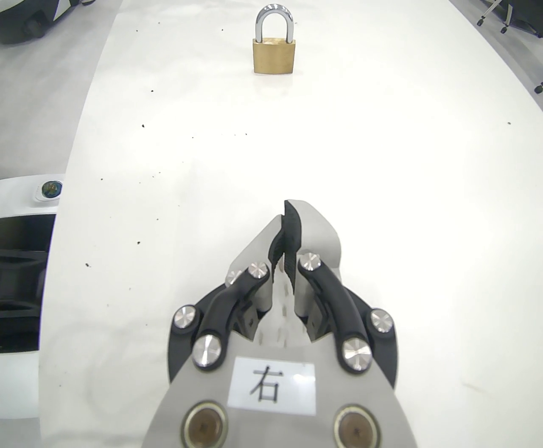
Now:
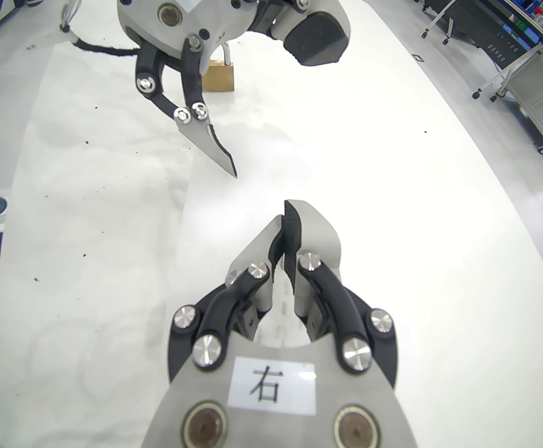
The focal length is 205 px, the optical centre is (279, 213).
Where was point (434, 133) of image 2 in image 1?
[519, 124]
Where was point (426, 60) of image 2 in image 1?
hidden
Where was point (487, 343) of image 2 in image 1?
out of view
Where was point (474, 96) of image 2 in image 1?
[536, 91]
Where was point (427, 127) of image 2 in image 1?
[511, 118]
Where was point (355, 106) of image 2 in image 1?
[429, 90]
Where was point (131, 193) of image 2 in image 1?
[185, 179]
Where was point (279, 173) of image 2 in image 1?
[344, 163]
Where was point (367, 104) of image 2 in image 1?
[442, 88]
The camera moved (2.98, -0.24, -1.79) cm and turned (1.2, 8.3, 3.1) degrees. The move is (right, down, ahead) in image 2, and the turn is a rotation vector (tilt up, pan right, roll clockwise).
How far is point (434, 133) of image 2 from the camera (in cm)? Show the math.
Same point in image 1: (519, 124)
Lens distortion: too large to triangulate
Depth ~ 29.9 cm
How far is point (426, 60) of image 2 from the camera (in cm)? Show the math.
Same point in image 1: hidden, so can't triangulate
Depth ~ 207.0 cm
